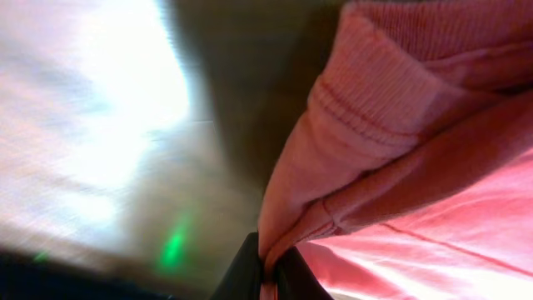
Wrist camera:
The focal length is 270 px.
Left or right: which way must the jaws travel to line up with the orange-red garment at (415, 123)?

right

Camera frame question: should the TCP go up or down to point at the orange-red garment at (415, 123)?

up

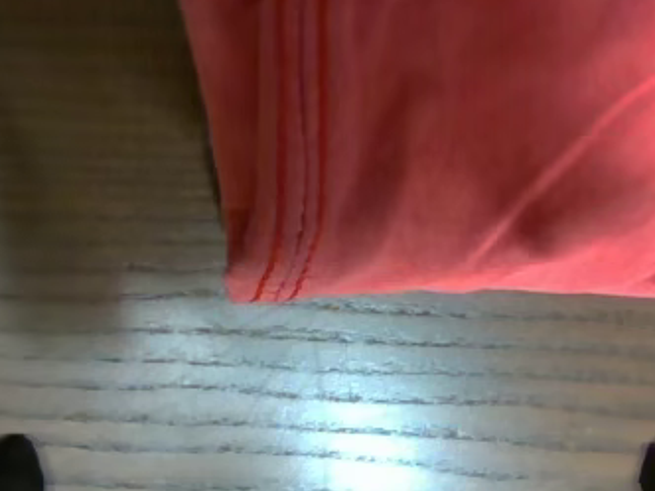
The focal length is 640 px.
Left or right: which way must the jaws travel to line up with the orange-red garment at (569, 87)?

right

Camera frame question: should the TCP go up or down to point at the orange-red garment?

up

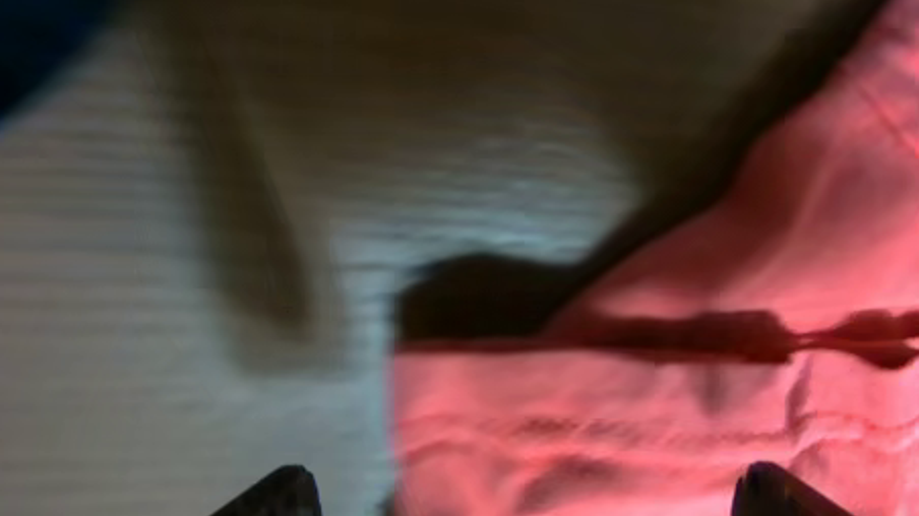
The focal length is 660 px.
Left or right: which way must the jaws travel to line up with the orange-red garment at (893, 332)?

right

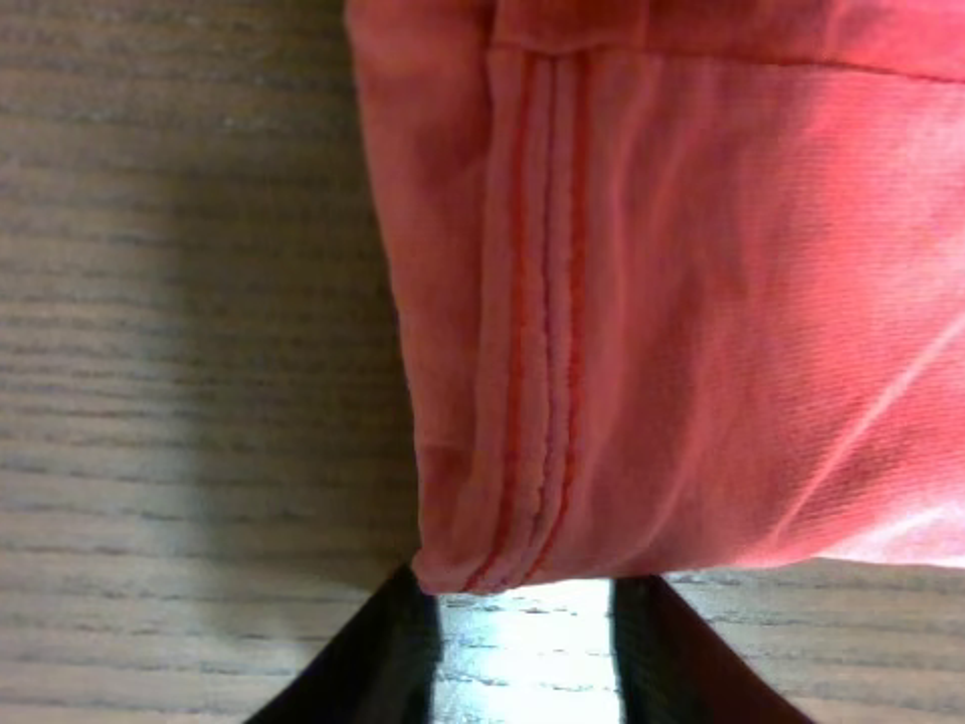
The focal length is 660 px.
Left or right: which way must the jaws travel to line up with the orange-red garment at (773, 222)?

right

